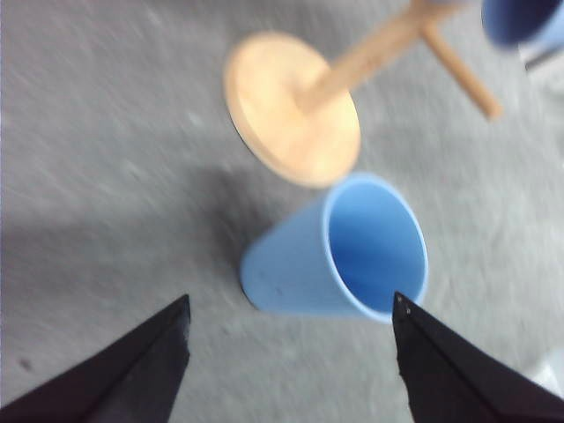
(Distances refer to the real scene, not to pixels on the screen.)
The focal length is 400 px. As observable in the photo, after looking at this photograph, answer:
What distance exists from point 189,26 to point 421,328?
1.053ft

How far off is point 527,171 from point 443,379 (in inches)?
27.72

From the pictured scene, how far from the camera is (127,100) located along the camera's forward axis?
0.281 meters

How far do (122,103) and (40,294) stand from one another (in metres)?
0.136

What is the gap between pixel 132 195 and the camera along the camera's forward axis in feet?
0.862

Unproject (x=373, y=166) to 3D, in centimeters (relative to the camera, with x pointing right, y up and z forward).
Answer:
(8.6, 4.8, 42.9)

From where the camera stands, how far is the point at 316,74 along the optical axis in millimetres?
398

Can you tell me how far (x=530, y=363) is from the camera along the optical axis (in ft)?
1.638

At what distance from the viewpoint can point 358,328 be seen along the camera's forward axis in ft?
1.133

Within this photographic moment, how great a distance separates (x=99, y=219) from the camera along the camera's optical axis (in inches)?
9.66

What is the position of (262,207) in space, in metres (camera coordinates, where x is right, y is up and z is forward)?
(-0.025, 0.003, 0.323)

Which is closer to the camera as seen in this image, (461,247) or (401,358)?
(401,358)

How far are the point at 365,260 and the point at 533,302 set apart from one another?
39.8 cm

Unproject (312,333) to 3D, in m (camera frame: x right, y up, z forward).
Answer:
(0.015, -0.096, 0.315)

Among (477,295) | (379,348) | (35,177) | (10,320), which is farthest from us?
(477,295)

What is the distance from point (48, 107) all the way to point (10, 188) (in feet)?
0.191

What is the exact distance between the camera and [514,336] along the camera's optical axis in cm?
49.5

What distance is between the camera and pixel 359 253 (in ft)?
0.934

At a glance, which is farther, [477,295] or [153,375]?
[477,295]

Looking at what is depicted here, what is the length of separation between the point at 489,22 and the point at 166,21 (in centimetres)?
24.6

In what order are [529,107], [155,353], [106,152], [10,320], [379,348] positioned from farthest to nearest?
[529,107]
[379,348]
[106,152]
[10,320]
[155,353]

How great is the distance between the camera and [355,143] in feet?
1.323
